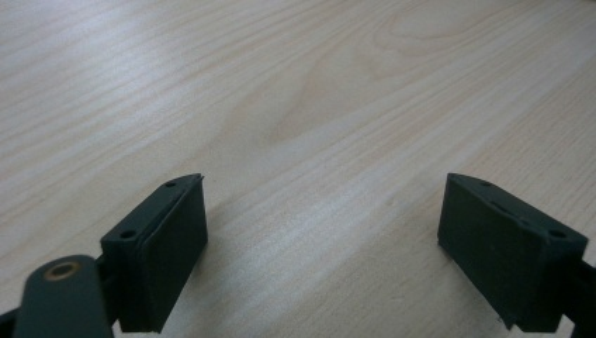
Question: How far off is the surface at 58,72 from whoever took this picture? Roughly is fine.
Answer: The camera sees the surface at 58,72 at a depth of 6 inches.

Question: Please tell me the depth of the surface at 222,282 as seen from the camera. Roughly is fine.
Answer: Along the camera's viewing axis, the surface at 222,282 is 4 inches out.

Question: Is the distance from the camera to the surface at 453,73 smaller than the distance from the camera to the surface at 506,318? (Y/N)
Answer: N.

